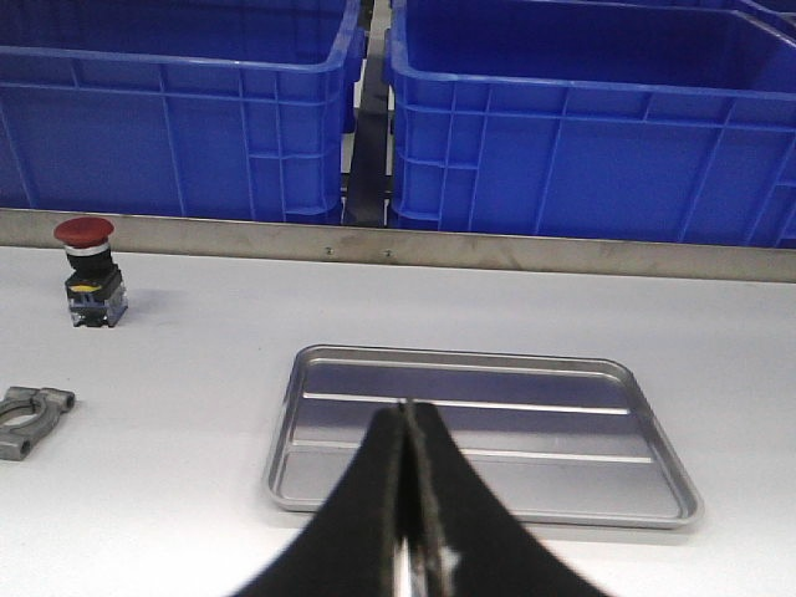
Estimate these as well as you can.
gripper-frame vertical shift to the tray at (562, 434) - down: 153 millimetres
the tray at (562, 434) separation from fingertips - 295 millimetres
